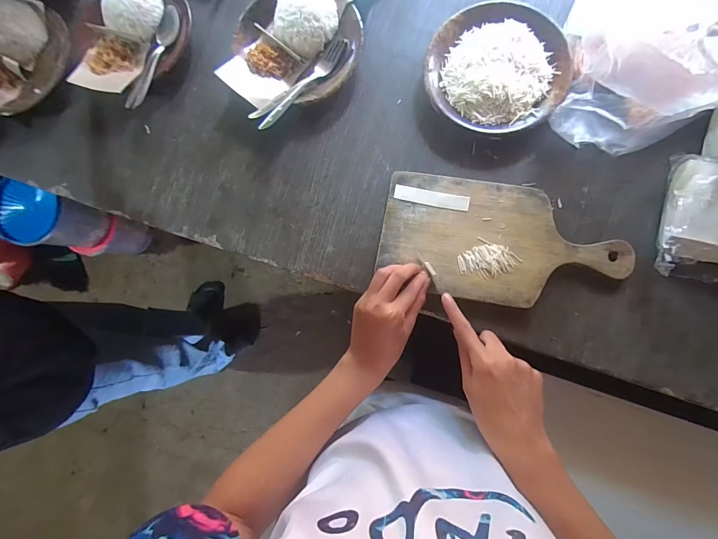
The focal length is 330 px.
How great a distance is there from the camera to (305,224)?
1.595ft

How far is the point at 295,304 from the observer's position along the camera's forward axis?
57.89 inches

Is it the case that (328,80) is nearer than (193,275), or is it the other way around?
(328,80)

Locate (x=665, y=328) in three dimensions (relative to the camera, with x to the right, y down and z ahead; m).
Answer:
(0.389, 0.074, 0.421)

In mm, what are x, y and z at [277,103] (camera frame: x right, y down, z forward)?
(-116, -238, 480)

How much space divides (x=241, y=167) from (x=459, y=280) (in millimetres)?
358

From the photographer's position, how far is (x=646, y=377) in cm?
41.9

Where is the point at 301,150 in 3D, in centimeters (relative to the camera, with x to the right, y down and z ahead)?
(-8.6, -17.7, 49.8)

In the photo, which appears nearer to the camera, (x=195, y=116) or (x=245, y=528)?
(x=245, y=528)

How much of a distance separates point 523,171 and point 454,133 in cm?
10.9

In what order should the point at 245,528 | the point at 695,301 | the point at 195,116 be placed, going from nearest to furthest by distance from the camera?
the point at 245,528
the point at 695,301
the point at 195,116

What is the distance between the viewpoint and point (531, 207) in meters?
0.439

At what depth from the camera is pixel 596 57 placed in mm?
378

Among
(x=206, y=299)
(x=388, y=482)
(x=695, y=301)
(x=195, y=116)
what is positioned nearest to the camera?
(x=388, y=482)

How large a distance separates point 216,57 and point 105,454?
6.099 feet

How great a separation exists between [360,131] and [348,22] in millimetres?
160

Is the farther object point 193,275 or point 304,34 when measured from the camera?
point 193,275

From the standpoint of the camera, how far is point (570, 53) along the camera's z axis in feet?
1.465

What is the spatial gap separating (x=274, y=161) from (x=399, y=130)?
0.624 ft

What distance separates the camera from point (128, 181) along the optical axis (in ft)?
1.712

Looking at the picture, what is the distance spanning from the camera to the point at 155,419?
1519 mm

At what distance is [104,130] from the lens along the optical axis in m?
0.545

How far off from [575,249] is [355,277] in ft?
0.951
